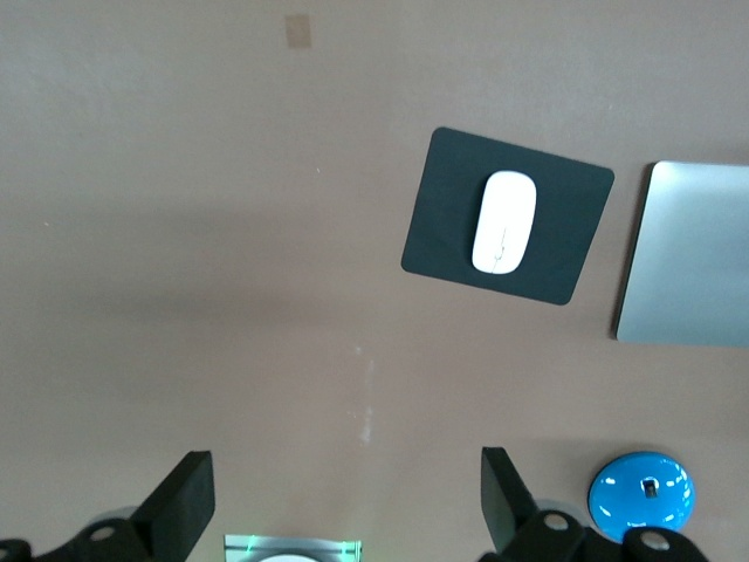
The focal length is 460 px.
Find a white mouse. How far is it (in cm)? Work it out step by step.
Location: (508, 204)
Endpoints: (495, 273), (515, 172)
Span in the image = √((515 − 495)² + (273 − 172)²) = 103 px
Actual span ≈ 11.2 cm
Distance from the camera = focal length × actual span ÷ span in the image = 460 × 11.2 ÷ 103 = 50.0 cm
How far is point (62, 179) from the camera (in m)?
0.49
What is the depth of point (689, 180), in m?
0.49
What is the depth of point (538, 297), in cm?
53.7
